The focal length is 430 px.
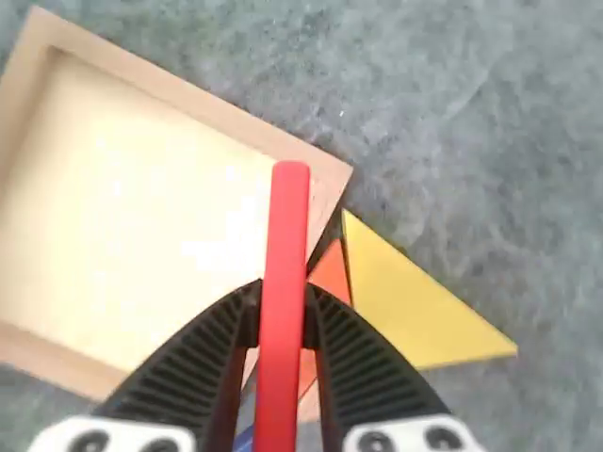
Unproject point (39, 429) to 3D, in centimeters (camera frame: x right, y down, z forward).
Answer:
(-10.5, 8.6, 17.5)

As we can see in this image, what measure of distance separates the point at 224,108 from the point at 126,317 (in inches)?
3.52

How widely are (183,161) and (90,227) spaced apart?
0.142 feet

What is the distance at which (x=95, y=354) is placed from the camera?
0.17 m

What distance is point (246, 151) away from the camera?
0.17 meters

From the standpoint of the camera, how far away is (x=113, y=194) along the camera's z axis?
6.44 inches

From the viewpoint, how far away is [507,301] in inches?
7.36

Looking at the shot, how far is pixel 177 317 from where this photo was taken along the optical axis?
0.557 ft

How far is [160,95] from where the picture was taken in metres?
0.16

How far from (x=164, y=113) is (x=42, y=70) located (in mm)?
45

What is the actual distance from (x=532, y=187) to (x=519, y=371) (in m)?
0.08

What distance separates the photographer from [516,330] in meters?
0.19

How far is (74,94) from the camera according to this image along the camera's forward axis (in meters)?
0.16

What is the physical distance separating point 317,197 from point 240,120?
0.133ft

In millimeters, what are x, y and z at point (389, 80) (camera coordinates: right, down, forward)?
(37, -55, 169)

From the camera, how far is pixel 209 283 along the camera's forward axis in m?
0.17

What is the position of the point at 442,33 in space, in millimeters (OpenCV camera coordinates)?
(57, -74, 169)
